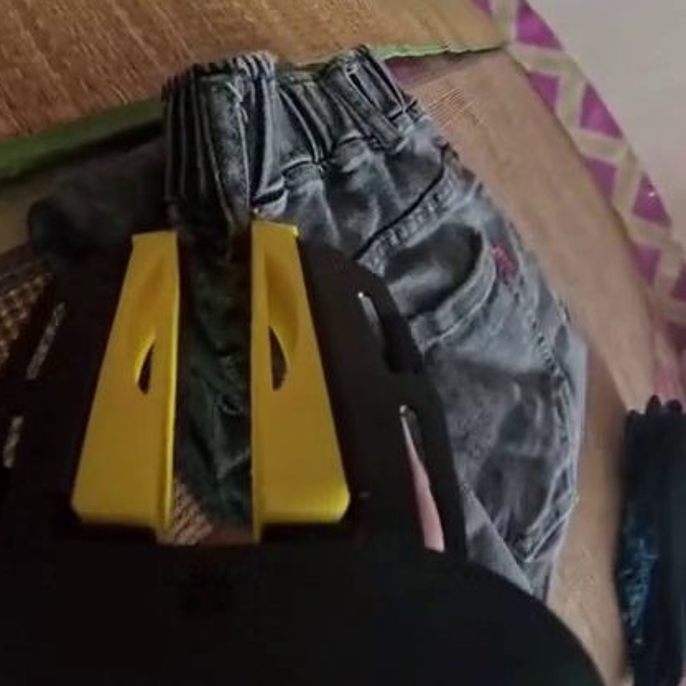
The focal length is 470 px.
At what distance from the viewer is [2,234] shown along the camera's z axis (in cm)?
28.0

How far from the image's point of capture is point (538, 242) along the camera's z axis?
1.035 metres

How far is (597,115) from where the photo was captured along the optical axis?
1.736 metres

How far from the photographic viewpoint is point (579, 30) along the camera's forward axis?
1.557m

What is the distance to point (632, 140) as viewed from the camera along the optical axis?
5.697 ft

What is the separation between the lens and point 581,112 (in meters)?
1.752

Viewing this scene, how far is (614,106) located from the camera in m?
1.685
